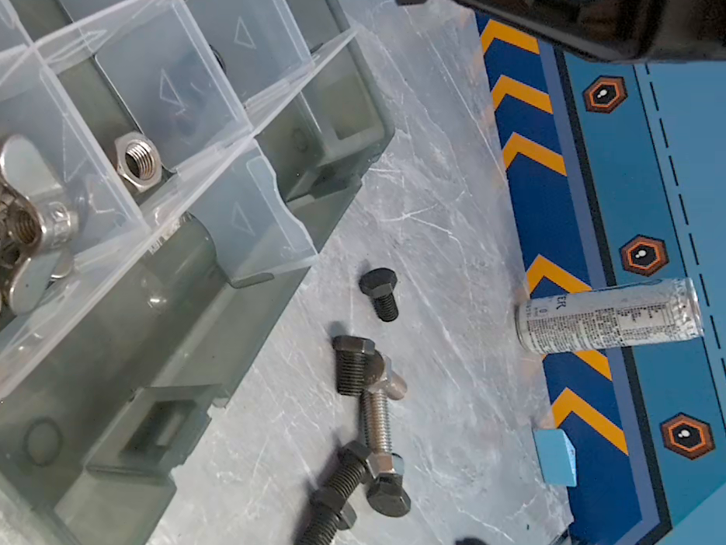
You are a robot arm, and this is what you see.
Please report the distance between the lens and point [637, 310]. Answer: about 24.0 in
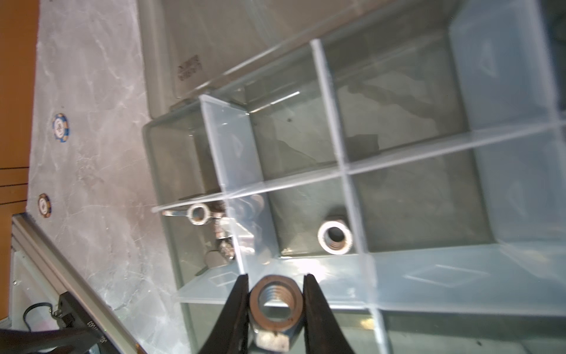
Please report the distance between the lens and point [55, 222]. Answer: about 13.4 in
